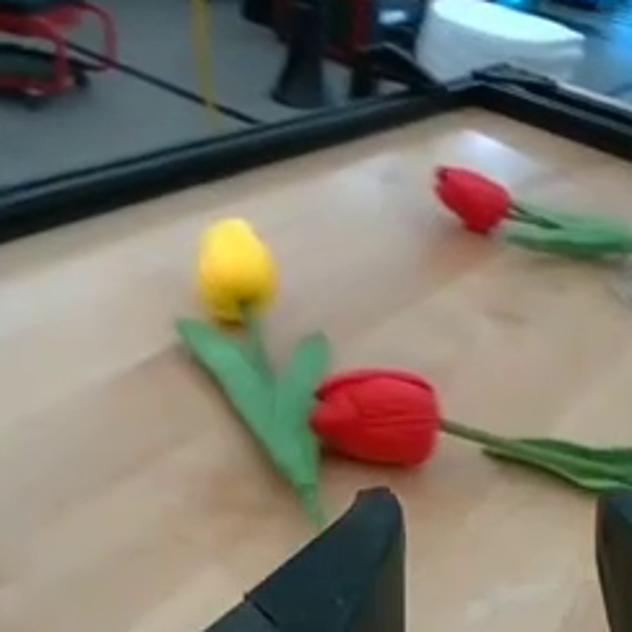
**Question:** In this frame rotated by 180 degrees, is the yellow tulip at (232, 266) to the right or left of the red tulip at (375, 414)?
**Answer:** right

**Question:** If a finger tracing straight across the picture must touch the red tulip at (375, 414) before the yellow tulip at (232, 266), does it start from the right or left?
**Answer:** right

